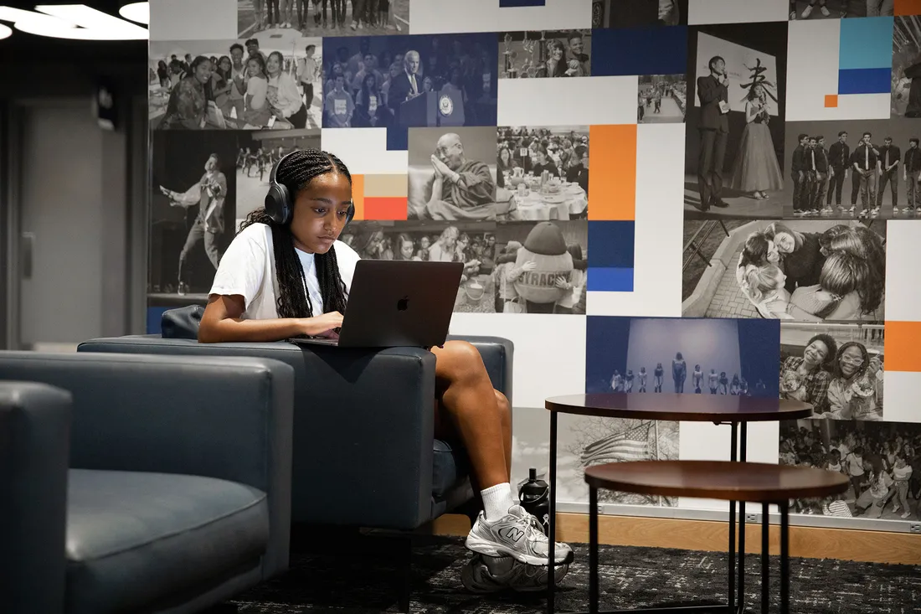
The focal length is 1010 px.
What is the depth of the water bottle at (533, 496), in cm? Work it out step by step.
Edges: (530, 468), (548, 532)
True span ~ 20.0 cm
Apparent span = sqrt((548 - 530)**2 + (532 - 468)**2) = 66 px
Distance from the camera = focal length * true span / apparent span = 1010 * 20.0 / 66 = 306.1 cm
